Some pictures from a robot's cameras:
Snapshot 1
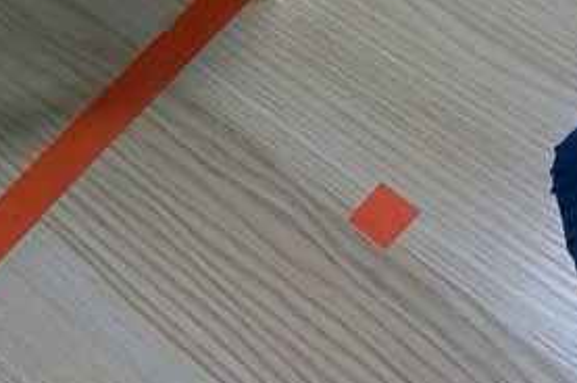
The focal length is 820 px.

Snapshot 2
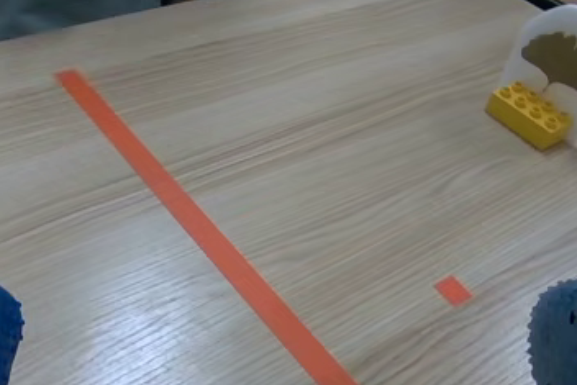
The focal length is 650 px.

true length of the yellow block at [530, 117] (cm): 6.9
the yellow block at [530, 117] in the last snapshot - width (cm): 3.8
